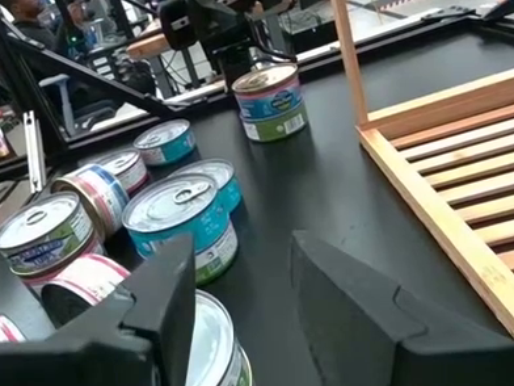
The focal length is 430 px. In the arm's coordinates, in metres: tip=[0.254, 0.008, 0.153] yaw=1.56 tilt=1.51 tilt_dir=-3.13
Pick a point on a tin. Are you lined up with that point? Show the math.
Tin: at (215, 349)
Where the gripper would land if lowered vertically: below the picture
Gap right in the picture ≈ -0.031 m
Gap up in the picture ≈ 0.056 m
Picture right, in the arm's axes = (cos(yaw), sin(yaw)) = (cos(1.56), sin(1.56)) = (0.011, 1.000)
Picture up, in the arm's axes = (-sin(yaw), cos(yaw)) = (-1.000, 0.011)
Move = gap right × picture right + gap up × picture up = -0.031 × (0.011, 1.000) + 0.056 × (-1.000, 0.011) = (-0.056, -0.030) m
Target = tip + move = (0.254, 0.008) + (-0.056, -0.030) = (0.198, -0.022) m
Distance to move = √((-0.056)² + (-0.030)²) = 0.064 m
Lined up (within 0.02 m)? 0.064 ≥ 0.02, so no
